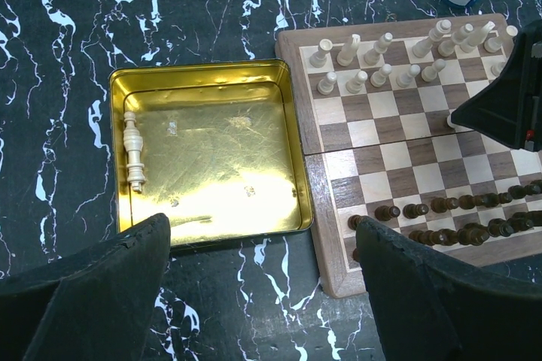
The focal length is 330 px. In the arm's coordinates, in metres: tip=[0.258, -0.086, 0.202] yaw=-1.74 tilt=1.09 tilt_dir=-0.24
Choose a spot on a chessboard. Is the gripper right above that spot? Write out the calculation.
Chessboard: at (389, 158)
Where the gripper would land: (241, 237)
Error right in the image ~ 0.154 m
Error up in the image ~ 0.083 m
Image right, in the arm's axes = (cos(yaw), sin(yaw)) = (cos(-1.74), sin(-1.74)) = (-0.168, -0.986)
Image up, in the arm's axes = (-sin(yaw), cos(yaw)) = (0.986, -0.168)
Move = error right * image right + error up * image up = 0.154 * (-0.168, -0.986) + 0.083 * (0.986, -0.168) = (0.056, -0.166) m
Target = tip + move = (0.258, -0.086) + (0.056, -0.166) = (0.314, -0.252) m
Distance to move = sqrt(0.056**2 + (-0.166)**2) = 0.175 m
Lined up (within 0.02 m)? 0.175 >= 0.02, so no
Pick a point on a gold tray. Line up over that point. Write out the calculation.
Gold tray: at (227, 183)
Where the gripper would land: (241, 237)
Error right in the image ~ -0.014 m
Error up in the image ~ 0.056 m
Image right, in the arm's axes = (cos(yaw), sin(yaw)) = (cos(-1.74), sin(-1.74)) = (-0.168, -0.986)
Image up, in the arm's axes = (-sin(yaw), cos(yaw)) = (0.986, -0.168)
Move = error right * image right + error up * image up = -0.014 * (-0.168, -0.986) + 0.056 * (0.986, -0.168) = (0.058, 0.004) m
Target = tip + move = (0.258, -0.086) + (0.058, 0.004) = (0.316, -0.082) m
Distance to move = sqrt(0.058**2 + 0.004**2) = 0.058 m
Already lined up (within 0.02 m)? 0.058 >= 0.02, so no
